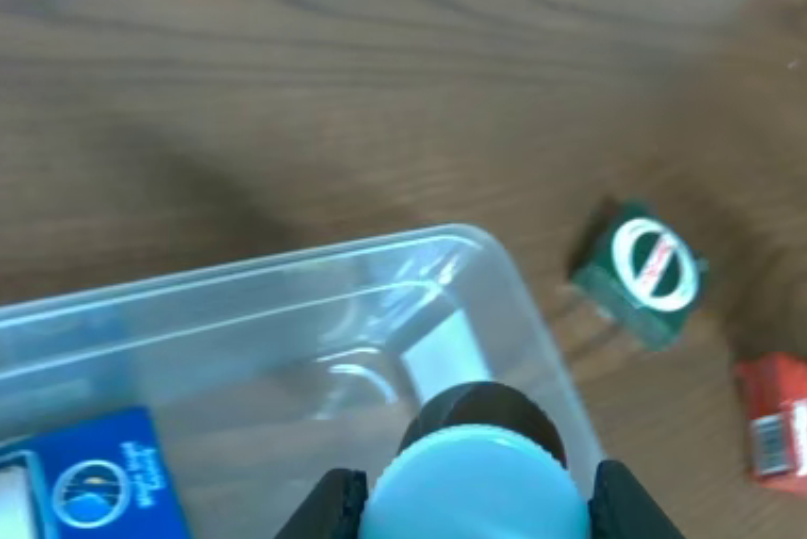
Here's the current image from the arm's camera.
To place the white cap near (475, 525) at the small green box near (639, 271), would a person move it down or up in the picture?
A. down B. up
B

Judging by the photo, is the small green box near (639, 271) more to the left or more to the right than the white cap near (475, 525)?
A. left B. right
B

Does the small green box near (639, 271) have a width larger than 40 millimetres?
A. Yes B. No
A

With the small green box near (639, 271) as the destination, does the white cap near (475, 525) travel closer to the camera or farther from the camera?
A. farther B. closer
A

